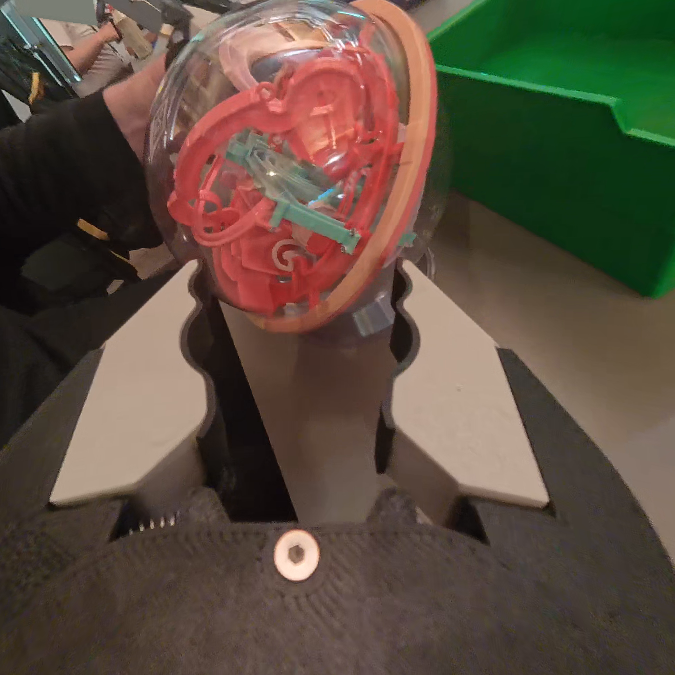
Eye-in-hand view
how far is it the ball located at (289, 163) to the spot at pixel (72, 189)
Measure in millimeters. The distance is about 348 mm.
What's the camera depth reading for the ball located at (289, 163), in millimeters? About 123 mm from the camera.
Give me the range from the camera to the spot at pixel (378, 100). Measure in millimeters. Its depth is about 121 mm.
I want to know how far the spot at pixel (208, 379) is from the camera. Measure in millimeters. Looks like 80 mm.
Along the viewing direction, how far away is the spot at pixel (72, 189), in millimeters? Looks like 342 mm.
Tell me the distance between the camera and the spot at pixel (409, 369). Measure in millimeters. Estimated at 87 mm.
